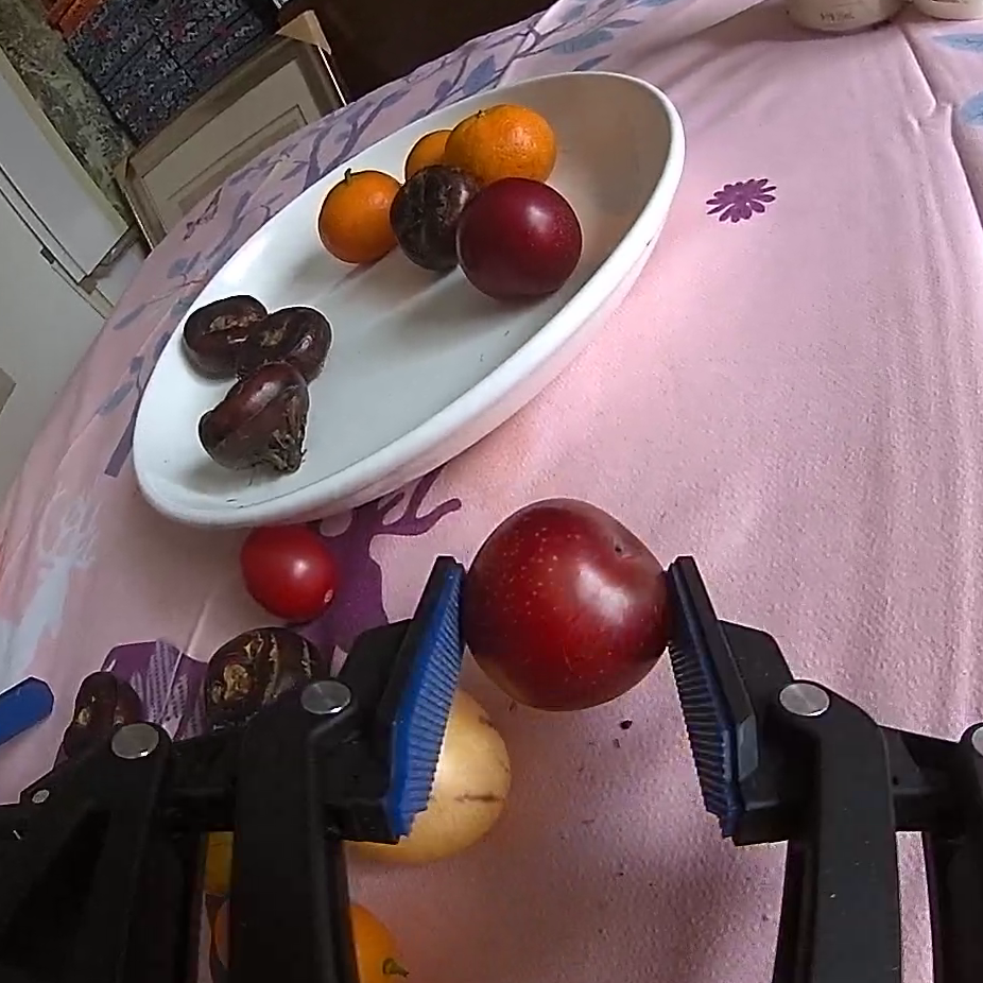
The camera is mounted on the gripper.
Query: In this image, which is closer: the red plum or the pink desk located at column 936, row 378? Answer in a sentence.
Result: Measured from the camera, the closer of the red plum and the pink desk is the red plum.
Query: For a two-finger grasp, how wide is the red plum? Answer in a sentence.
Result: The width across the red plum works out to 3.7 centimetres.
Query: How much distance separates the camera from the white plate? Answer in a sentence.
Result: The depth of the white plate is 15.1 centimetres.
